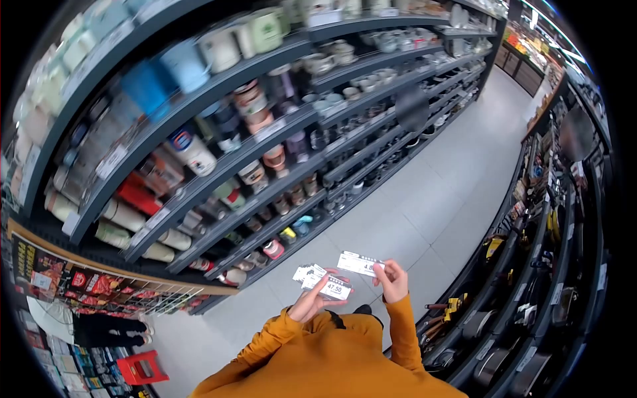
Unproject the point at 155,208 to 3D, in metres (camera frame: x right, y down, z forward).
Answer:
(-0.472, 0.016, 0.504)

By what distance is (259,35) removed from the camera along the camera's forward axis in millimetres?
335

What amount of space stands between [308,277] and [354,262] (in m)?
0.101

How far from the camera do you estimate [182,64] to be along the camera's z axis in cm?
30.0

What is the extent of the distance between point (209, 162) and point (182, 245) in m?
0.441

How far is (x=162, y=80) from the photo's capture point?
29.3 centimetres

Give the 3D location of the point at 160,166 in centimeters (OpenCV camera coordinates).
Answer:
(-44.1, -11.1, 48.8)

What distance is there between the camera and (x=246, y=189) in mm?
808

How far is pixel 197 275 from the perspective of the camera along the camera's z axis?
3.358 feet

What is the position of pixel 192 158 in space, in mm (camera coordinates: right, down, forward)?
(-321, -124, 496)

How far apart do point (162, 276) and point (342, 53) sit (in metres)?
1.371

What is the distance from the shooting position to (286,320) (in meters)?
0.366

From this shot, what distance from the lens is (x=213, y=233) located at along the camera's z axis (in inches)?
31.30

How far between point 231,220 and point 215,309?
1.184 m

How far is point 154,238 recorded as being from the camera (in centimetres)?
55.0

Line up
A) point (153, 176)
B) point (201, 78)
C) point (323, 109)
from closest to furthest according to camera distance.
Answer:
point (201, 78) → point (153, 176) → point (323, 109)

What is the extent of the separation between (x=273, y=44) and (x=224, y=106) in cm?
25.8

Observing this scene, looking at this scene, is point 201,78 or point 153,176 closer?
point 201,78

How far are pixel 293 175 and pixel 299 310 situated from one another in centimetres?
58.9

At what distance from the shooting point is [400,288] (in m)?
0.364

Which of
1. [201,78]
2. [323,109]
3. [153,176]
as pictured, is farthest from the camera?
[323,109]
